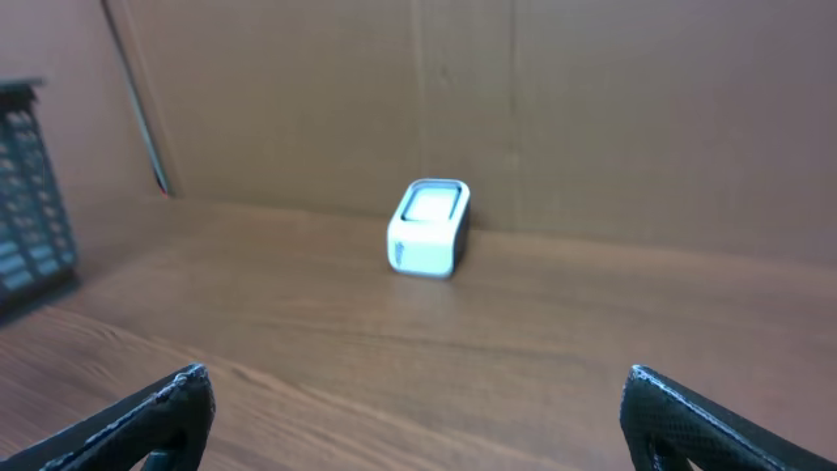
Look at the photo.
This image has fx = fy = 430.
the scanner at x=429, y=228 lateral position vs fingertips: right 0.6 inches
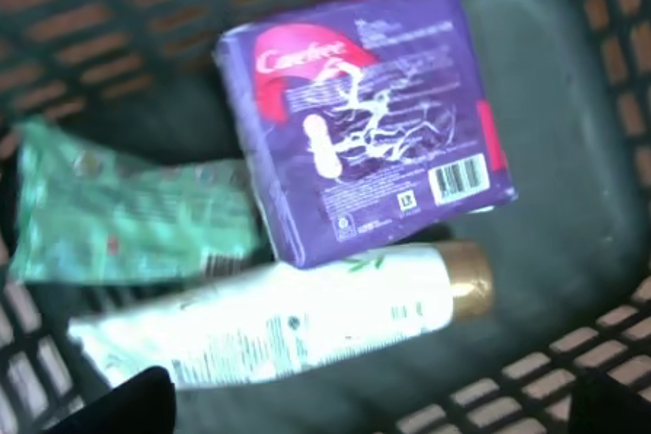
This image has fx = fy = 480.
the green pouch at x=131, y=217 lateral position vs fingertips: left 4.6 inches
